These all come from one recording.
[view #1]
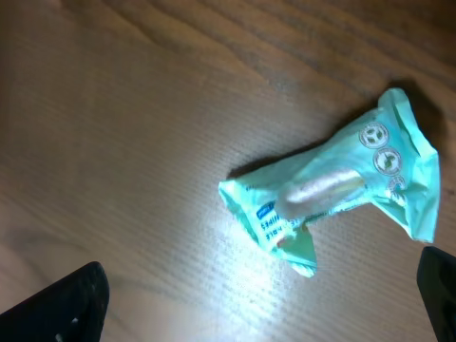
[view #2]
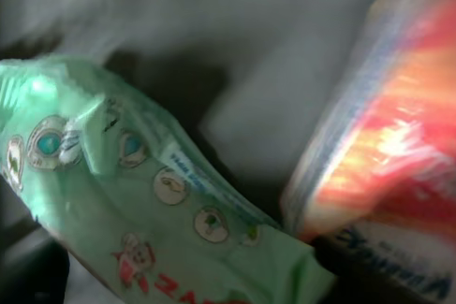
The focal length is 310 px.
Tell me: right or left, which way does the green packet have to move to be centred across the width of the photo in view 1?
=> left
